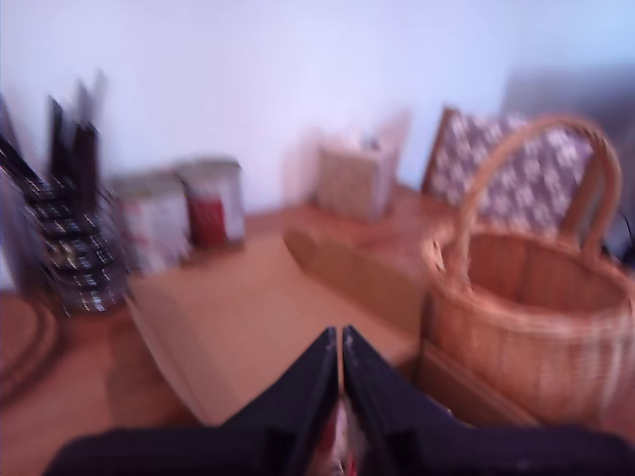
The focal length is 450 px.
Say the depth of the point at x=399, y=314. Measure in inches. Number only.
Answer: 18.1
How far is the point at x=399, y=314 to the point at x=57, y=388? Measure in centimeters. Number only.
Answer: 36.6
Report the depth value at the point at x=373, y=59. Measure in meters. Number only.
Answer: 0.800
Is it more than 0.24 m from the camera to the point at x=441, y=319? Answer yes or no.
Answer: yes
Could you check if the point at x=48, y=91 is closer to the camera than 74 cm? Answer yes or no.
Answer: yes
